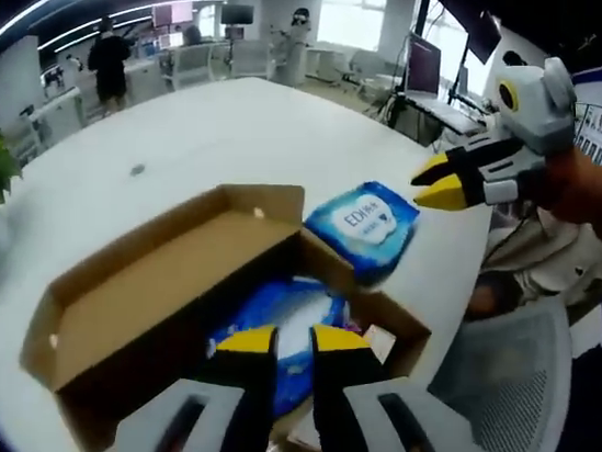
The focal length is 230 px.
**Question:** Which object lies further away from the lens, the point at [240, 323] or the point at [132, 111]?
1) the point at [240, 323]
2) the point at [132, 111]
**Answer:** 2

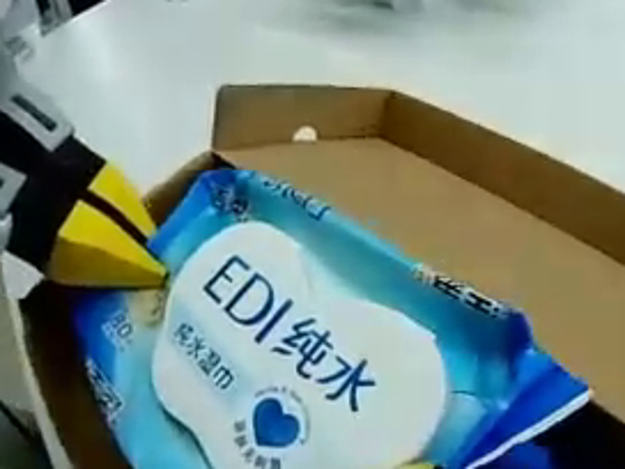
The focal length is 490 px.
**Question:** Which object lies further away from the lens, the point at [476, 145] or the point at [104, 24]?
1) the point at [476, 145]
2) the point at [104, 24]
**Answer:** 2

